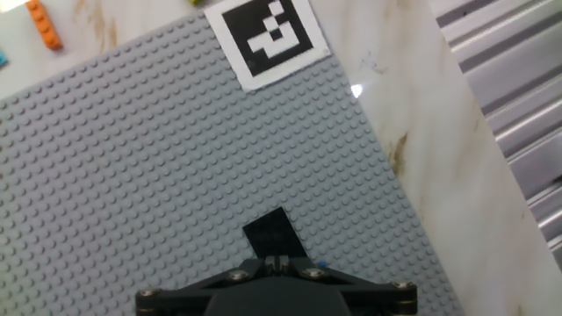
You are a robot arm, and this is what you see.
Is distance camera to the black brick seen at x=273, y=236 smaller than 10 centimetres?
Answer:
no
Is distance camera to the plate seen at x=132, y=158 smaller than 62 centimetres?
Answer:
yes
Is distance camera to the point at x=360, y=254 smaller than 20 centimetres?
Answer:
no
